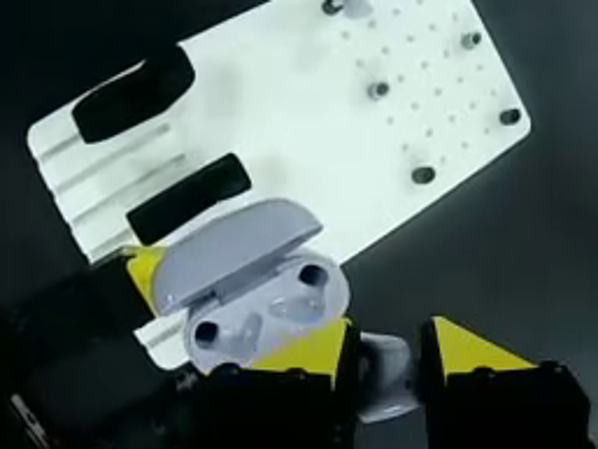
Prompt: quick q: the surface at (596, 40) farther from cam than the surface at (143, 215)? Yes or no?
Response: Yes.

Prompt: What is the distance between the camera and the surface at (266, 119) in cm?
Response: 27.7

Prompt: Need to know the nearer one: the surface at (178, 138) or the surface at (419, 236).
Response: surface at (178, 138)

Prompt: Please estimate how far the surface at (419, 236) lies from the surface at (266, 119). Give it in cm.
Response: 12.3

Prompt: How far away from the viewer does the surface at (324, 240) sit in cm?
Response: 29.1

Prompt: what is distance between the surface at (596, 40) and the surface at (324, 240)
Give it in cm.
Response: 28.9

Prompt: Tell me the distance from the viewpoint to the surface at (52, 22). Give it in cm.
Response: 25.0

